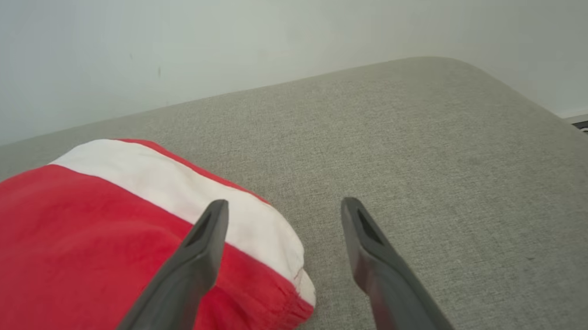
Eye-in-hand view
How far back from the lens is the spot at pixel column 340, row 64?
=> 52.0 centimeters from the camera.
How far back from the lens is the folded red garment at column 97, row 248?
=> 13.7 centimeters from the camera.
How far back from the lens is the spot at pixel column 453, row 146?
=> 22.8 centimeters from the camera.
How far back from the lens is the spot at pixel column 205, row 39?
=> 46.8 centimeters from the camera.
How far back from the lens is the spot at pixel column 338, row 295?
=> 14.9 centimeters from the camera.
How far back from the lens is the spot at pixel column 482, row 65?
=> 55.2 centimeters from the camera.
